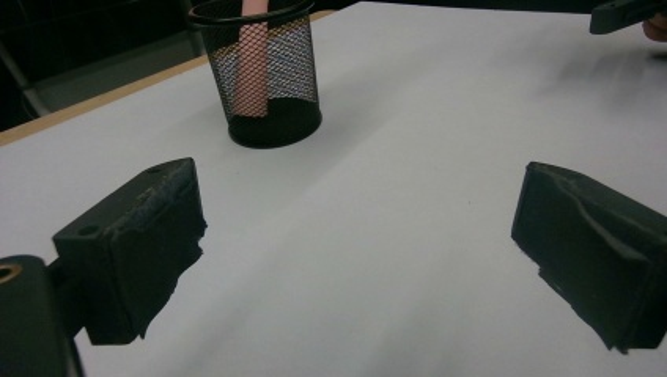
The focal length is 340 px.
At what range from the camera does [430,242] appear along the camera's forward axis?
189 millimetres

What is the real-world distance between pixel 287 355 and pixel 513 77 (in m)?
0.335

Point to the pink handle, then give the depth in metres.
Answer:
(254, 66), 0.237 metres

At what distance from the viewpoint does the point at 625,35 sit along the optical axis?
1.323 feet

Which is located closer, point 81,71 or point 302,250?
point 302,250

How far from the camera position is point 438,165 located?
0.243 metres

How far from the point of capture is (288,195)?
0.231m

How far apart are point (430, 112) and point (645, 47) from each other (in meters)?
0.273

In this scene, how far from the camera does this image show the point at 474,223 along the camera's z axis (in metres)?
0.197

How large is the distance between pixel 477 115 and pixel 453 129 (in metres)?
0.033

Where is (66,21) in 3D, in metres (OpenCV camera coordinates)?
(-1.083, -0.681, 1.375)

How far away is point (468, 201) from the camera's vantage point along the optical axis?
8.35 inches

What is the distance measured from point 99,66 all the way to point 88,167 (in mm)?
1544

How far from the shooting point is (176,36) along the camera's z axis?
1.680 meters

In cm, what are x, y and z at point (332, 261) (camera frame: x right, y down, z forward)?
(-0.1, 3.9, 18.5)

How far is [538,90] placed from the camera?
0.318 meters

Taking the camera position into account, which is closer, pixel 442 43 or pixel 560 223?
pixel 560 223

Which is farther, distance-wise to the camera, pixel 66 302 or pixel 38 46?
pixel 38 46
